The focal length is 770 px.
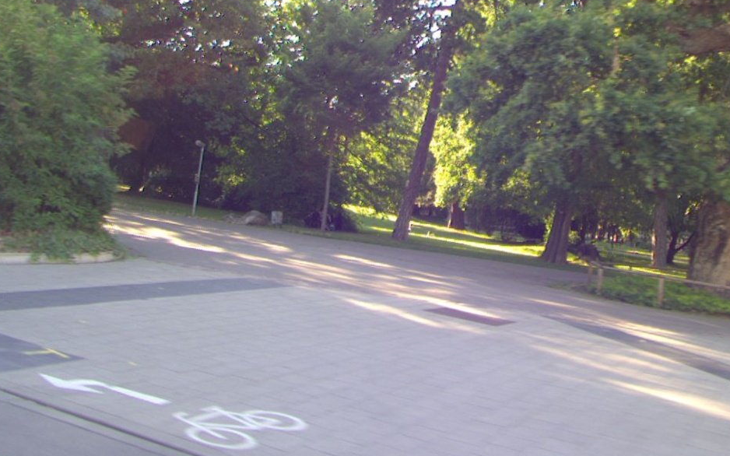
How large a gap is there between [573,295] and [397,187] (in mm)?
32091

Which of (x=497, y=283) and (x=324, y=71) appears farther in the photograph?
(x=324, y=71)

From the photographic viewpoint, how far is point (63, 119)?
13.2 metres

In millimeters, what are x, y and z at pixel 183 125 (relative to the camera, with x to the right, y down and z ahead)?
(-10245, -5605, 44547)

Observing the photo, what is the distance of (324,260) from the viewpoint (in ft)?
63.7

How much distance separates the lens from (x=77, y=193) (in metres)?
14.3

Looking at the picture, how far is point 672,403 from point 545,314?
20.2 feet

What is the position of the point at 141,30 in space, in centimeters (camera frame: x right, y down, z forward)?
(-1097, -936, 3876)

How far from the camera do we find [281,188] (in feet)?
136

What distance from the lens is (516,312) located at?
1322cm

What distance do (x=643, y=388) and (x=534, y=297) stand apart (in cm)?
849

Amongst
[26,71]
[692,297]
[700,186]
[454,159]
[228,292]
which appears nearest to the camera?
[228,292]

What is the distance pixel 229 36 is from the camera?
32.6 m

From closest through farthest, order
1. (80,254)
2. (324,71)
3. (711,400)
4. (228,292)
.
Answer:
(711,400), (228,292), (80,254), (324,71)

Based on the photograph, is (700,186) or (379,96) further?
(379,96)

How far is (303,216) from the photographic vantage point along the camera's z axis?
4659 centimetres

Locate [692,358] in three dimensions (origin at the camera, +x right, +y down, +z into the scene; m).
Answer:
(4.45, 1.70, 10.15)

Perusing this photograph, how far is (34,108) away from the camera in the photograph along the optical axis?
510 inches

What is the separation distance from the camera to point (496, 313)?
1272 centimetres

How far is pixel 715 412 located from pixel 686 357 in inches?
126

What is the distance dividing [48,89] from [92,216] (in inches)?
95.0

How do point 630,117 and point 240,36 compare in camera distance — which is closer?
point 630,117

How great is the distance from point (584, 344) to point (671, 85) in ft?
27.8
